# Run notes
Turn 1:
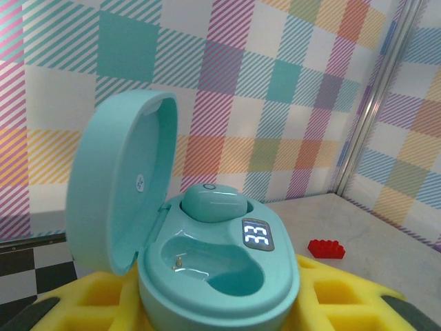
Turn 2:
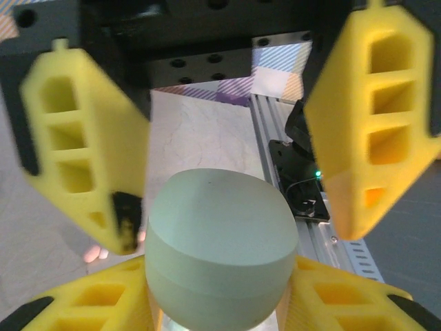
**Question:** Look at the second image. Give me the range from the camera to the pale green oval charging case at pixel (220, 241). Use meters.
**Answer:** approximately 0.064 m

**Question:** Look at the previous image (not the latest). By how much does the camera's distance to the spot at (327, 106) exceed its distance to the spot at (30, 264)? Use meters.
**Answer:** approximately 0.420 m

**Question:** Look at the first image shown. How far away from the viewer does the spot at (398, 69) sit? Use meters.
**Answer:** approximately 0.782 m

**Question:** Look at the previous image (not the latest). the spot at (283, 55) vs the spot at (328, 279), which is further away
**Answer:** the spot at (283, 55)

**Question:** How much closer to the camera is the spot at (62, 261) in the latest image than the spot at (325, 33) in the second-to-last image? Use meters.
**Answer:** 0.323 m

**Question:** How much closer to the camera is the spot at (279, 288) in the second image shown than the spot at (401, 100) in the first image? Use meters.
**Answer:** 0.710 m

